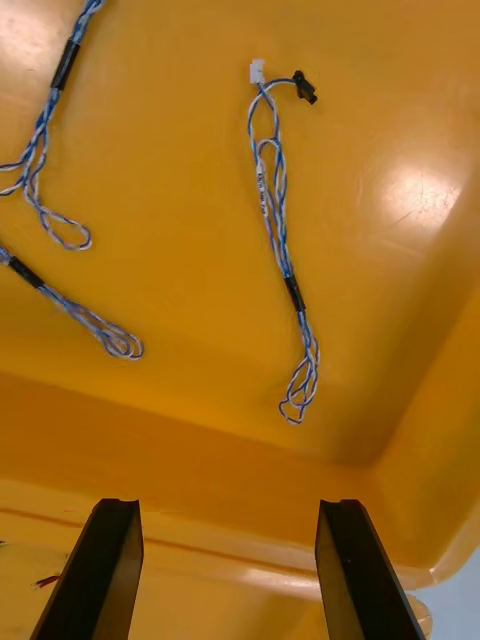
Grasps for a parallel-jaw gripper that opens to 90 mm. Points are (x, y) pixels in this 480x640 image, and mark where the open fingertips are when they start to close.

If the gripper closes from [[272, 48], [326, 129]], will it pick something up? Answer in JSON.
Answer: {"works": true}

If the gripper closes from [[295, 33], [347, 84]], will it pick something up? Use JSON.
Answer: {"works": false, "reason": "misses"}

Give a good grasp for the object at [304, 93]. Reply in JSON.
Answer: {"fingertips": [[278, 112], [326, 65]]}

